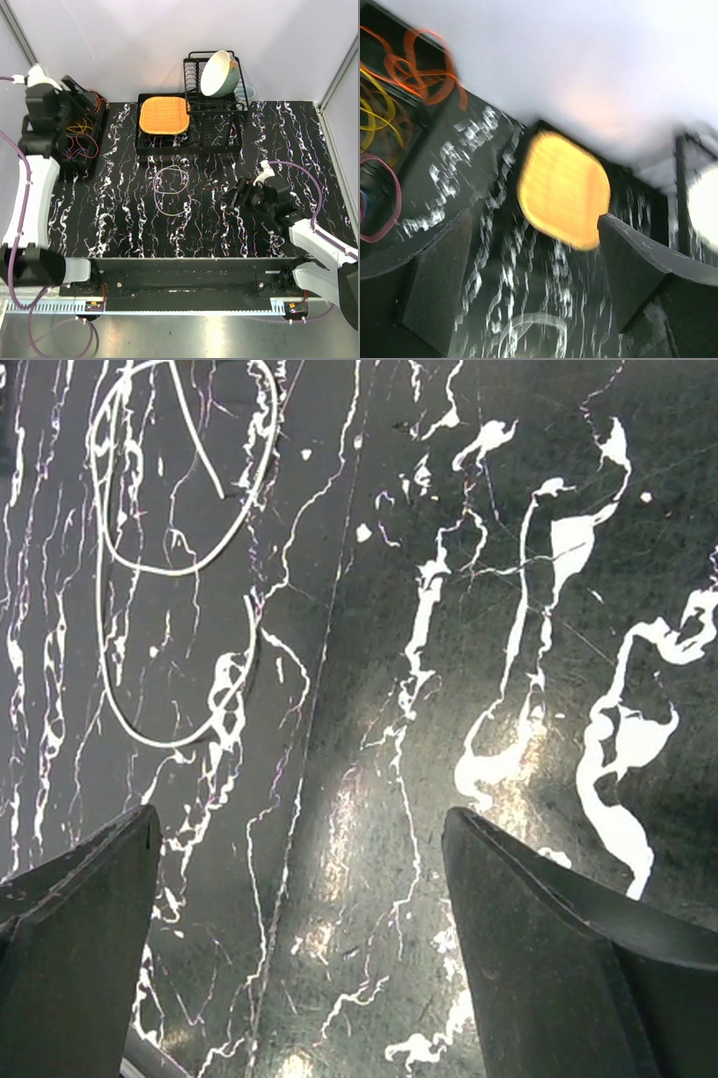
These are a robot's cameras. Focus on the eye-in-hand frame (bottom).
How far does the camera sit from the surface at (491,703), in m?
Estimated at 0.214m.
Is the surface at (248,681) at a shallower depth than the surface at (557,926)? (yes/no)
No
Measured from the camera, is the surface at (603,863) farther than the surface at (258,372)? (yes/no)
No
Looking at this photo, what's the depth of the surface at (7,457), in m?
I'd estimate 0.436m.
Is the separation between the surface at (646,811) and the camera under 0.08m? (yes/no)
No
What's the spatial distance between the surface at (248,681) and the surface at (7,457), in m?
roughly 0.301m
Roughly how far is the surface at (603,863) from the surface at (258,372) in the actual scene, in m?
approx 0.246m
